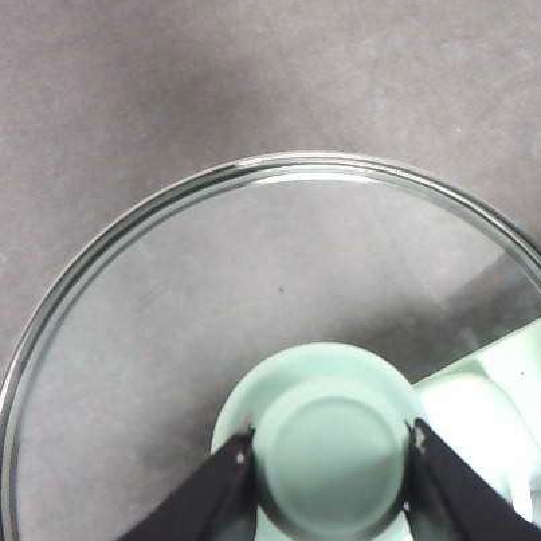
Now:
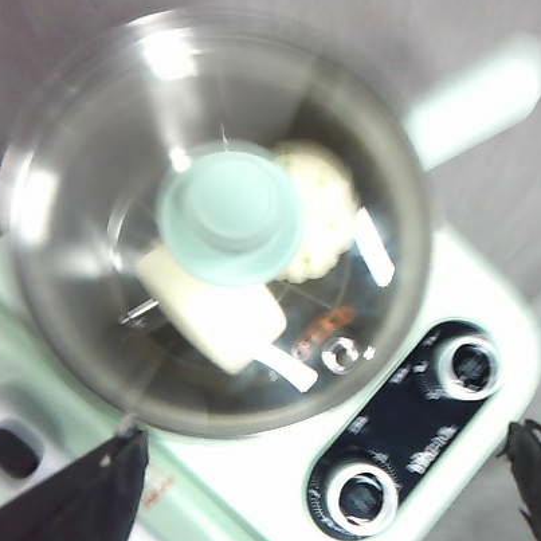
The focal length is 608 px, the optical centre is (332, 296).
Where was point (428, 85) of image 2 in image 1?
out of view
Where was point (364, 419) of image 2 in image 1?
out of view
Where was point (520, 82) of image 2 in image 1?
out of view
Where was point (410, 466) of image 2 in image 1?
out of view
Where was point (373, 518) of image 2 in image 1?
out of view
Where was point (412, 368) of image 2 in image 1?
out of view
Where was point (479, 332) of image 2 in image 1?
out of view
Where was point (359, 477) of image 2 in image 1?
out of view
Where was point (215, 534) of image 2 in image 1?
out of view
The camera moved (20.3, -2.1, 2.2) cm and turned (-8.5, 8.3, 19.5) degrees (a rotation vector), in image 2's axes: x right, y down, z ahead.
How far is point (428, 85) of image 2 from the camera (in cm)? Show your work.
Same point in image 1: out of view, so can't triangulate
Estimated depth ≈ 40.5 cm
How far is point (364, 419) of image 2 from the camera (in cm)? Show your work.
Same point in image 1: out of view, so can't triangulate
Estimated depth ≈ 31.5 cm
